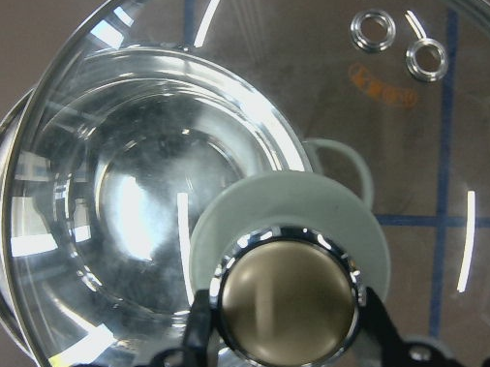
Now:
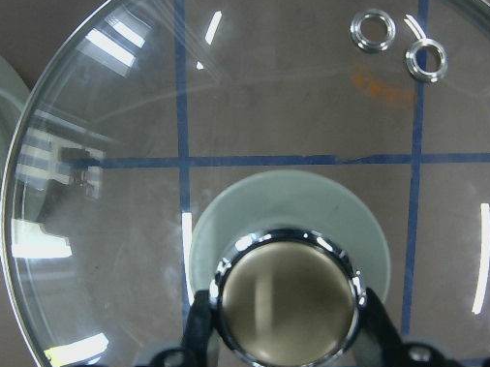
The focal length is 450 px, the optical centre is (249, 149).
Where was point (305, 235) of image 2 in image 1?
moved
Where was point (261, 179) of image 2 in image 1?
moved
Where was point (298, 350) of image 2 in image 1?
moved
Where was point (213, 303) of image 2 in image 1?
moved
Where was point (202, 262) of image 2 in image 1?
moved
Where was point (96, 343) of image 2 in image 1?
moved
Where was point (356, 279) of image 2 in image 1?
moved
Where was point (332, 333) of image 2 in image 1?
moved
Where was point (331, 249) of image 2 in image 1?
moved
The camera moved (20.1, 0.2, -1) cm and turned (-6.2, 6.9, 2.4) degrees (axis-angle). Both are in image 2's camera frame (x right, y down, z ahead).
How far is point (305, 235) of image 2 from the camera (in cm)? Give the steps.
In image 1: it moved, so can't triangulate
Estimated depth ~ 13.2 cm
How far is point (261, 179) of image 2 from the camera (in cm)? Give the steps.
In image 1: it moved, so can't triangulate
Estimated depth ~ 15.3 cm
